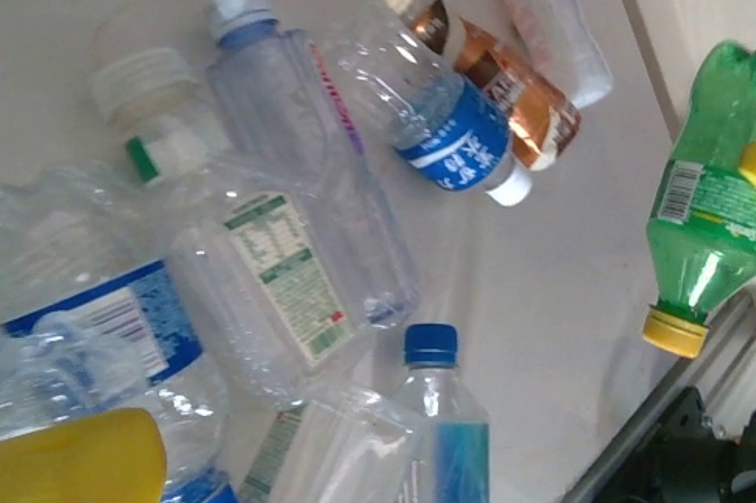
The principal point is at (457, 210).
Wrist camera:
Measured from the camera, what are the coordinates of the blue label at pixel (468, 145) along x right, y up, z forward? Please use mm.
6, 38, 361
